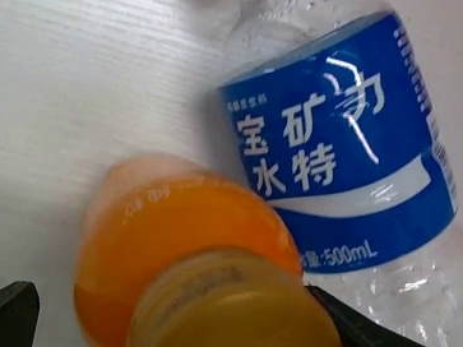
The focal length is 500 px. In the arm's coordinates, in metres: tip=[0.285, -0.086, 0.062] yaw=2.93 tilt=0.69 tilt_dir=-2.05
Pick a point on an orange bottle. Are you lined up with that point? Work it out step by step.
Orange bottle: at (195, 310)
Where the gripper would land if it went straight down: (163, 295)
Offset right in the picture ≈ -0.007 m, after correcting for the viewing angle (in raw pixels, the point is right of the landing spot)
Offset up in the picture ≈ 0.021 m, after correcting for the viewing angle (in raw pixels, the point is below the landing spot)
Picture right, in the arm's axes = (cos(yaw), sin(yaw)) = (cos(2.93), sin(2.93)) = (-0.978, 0.210)
Picture up, in the arm's axes = (-sin(yaw), cos(yaw)) = (-0.210, -0.978)
Move = offset right × picture right + offset up × picture up = -0.007 × (-0.978, 0.210) + 0.021 × (-0.210, -0.978) = (0.002, -0.022) m
Target = tip + move = (0.285, -0.086) + (0.002, -0.022) = (0.287, -0.108) m
Length of the move = √(0.002² + (-0.022)²) = 0.022 m
Lined up (within 0.02 m)? 0.022 ≥ 0.02, so no
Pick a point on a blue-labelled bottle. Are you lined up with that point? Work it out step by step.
Blue-labelled bottle: at (325, 100)
Where the gripper would land if it went straight down: (163, 295)
Offset right in the picture ≈ 0.046 m
Offset up in the picture ≈ 0.056 m
Picture right, in the arm's axes = (cos(yaw), sin(yaw)) = (cos(2.93), sin(2.93)) = (-0.978, 0.210)
Picture up, in the arm's axes = (-sin(yaw), cos(yaw)) = (-0.210, -0.978)
Move = offset right × picture right + offset up × picture up = 0.046 × (-0.978, 0.210) + 0.056 × (-0.210, -0.978) = (-0.057, -0.045) m
Target = tip + move = (0.285, -0.086) + (-0.057, -0.045) = (0.228, -0.131) m
Length of the move = √((-0.057)² + (-0.045)²) = 0.073 m
Lined up (within 0.02 m)? 0.073 ≥ 0.02, so no
